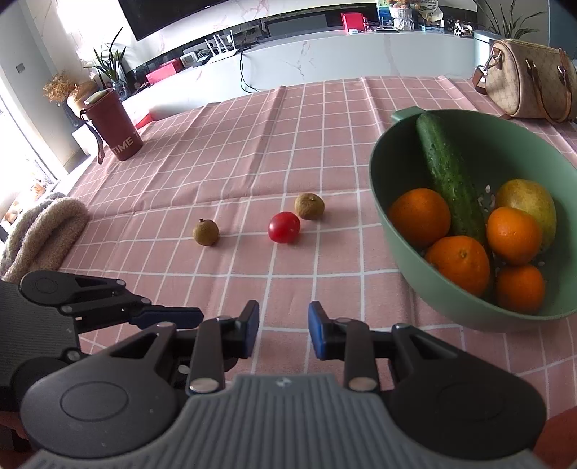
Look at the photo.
If a photographer sorted just the white grid and the round red cherry tomato at x=284, y=226 into near and far layers, would the round red cherry tomato at x=284, y=226 go in the foreground or the background?
The foreground.

If you ran a tape measure from the lens to each object, which of the brown longan or the white grid would give the larger reading?
The white grid.

If the gripper ignored the item closer to the image's top edge, which of the round red cherry tomato at x=284, y=226 or the white grid would it pick?
The round red cherry tomato.

